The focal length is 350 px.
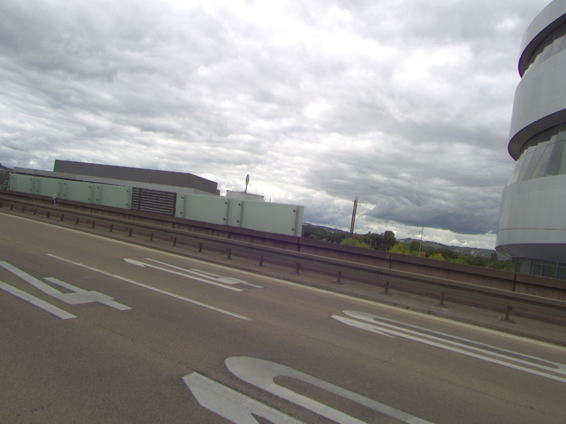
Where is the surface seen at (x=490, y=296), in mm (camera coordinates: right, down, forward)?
(4496, 1765, 7486)

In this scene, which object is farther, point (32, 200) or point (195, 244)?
point (32, 200)

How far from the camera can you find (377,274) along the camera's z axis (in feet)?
28.9

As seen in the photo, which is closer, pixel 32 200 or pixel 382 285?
pixel 382 285

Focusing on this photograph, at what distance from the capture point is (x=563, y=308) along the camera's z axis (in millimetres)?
6867

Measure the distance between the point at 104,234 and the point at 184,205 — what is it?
3402 mm

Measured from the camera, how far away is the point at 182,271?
27.9 ft

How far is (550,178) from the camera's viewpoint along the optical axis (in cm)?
3893

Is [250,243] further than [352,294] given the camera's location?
Yes

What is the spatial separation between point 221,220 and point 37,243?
5770 mm

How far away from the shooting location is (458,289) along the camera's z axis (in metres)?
7.85

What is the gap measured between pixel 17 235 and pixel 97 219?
14.0 ft

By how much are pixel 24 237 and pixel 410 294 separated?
11.6 m

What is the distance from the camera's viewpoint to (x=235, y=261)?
1124cm

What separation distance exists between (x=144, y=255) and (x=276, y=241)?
4.22 meters

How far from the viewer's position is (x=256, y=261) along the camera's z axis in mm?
11866

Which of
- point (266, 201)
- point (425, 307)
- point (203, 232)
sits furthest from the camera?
point (203, 232)

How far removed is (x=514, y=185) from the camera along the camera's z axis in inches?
1764

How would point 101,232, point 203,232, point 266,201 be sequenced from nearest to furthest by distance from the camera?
point 266,201, point 203,232, point 101,232

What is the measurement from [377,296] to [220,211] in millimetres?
7135

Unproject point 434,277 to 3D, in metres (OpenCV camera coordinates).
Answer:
(4.07, 1.69, 9.30)

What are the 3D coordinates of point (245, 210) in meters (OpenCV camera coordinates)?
(-1.38, -0.04, 12.75)

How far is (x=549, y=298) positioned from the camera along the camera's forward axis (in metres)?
8.00
